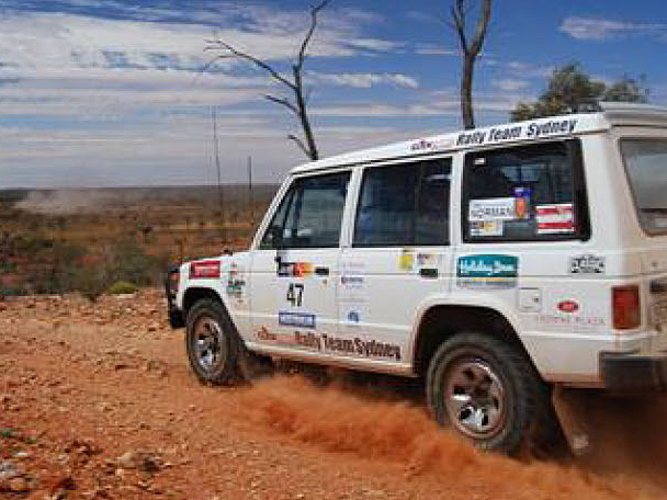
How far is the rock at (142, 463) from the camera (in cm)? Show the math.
Endpoints: (116, 458), (162, 466)
Actual size ≈ 28.5 cm
Size in pixels = √((162 - 116)² + (466 - 458)²) = 47 px
Focal length ≈ 820 px
Depth = focal length × actual size / size in pixels = 820 × 28.5 / 47 = 497.2 cm
